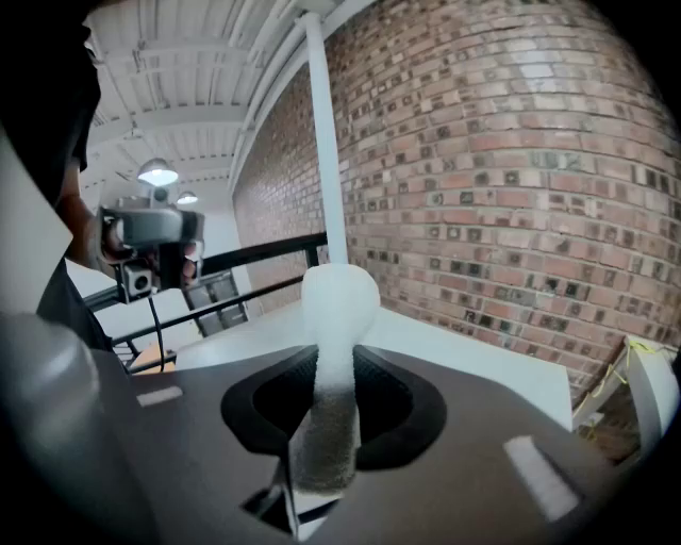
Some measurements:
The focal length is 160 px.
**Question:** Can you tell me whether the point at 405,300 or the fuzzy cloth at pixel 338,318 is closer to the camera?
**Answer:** The fuzzy cloth at pixel 338,318 is nearer.

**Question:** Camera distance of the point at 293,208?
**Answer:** Around 133.2 cm.

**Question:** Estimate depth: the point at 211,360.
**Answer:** Depth: 30.4 cm.

